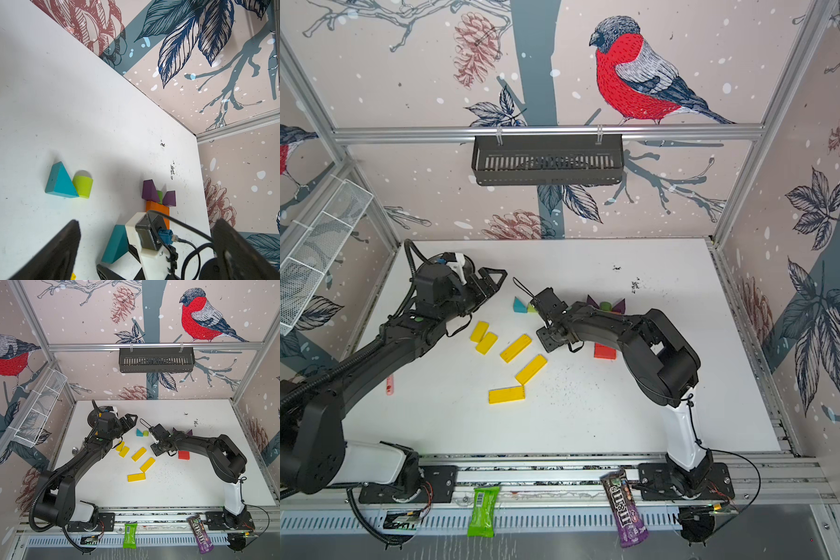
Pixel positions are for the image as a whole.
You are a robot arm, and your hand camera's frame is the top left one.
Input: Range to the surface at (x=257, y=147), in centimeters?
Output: Around 68 centimeters
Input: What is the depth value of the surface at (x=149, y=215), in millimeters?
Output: Around 212 millimeters
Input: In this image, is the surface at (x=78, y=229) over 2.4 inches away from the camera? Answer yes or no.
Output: Yes
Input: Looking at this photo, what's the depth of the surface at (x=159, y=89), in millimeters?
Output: Around 562 millimeters
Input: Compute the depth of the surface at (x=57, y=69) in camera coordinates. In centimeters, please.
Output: Around 31 centimeters
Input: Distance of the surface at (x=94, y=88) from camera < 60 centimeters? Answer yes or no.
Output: Yes
